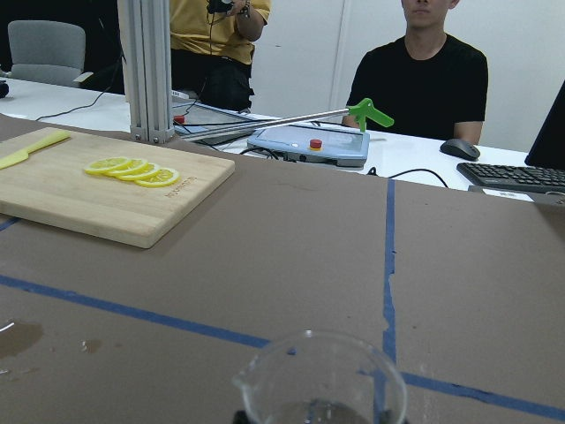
Prompt: Which is farther out, the spot at pixel [41, 376] or the spot at pixel [154, 40]?
Response: Looks like the spot at pixel [154, 40].

Prompt: How much distance lies between the spot at pixel [89, 148] and the spot at pixel [41, 376], point to point?
Response: Approximately 40.5cm.

Prompt: distance camera the spot at pixel [15, 88]
Response: 139.6cm, roughly.

Prompt: What's the camera depth reading for the spot at pixel [34, 380]?
Response: Somewhere near 26.4cm.

